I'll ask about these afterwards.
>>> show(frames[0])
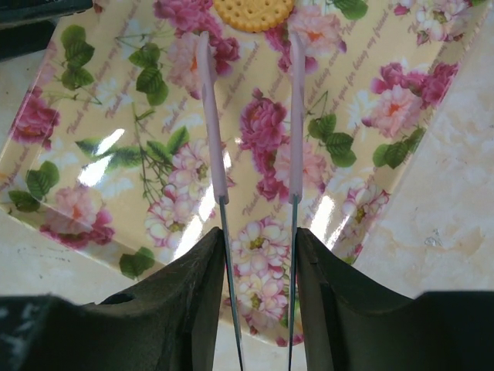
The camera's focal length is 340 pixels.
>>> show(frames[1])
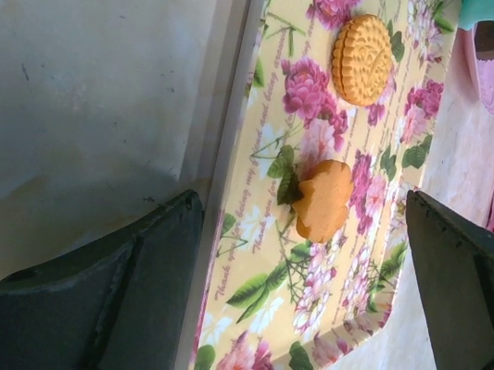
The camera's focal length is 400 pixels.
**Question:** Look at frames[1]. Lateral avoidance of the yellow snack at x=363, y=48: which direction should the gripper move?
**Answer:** left

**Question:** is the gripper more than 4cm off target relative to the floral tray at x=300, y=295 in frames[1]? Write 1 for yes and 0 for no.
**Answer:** 1

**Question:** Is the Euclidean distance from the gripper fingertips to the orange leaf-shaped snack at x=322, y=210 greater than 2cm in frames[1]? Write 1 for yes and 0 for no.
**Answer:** 1

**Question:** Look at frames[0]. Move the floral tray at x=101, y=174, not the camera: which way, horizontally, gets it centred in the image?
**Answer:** right

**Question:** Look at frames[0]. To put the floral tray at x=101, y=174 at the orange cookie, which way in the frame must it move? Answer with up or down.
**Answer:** up

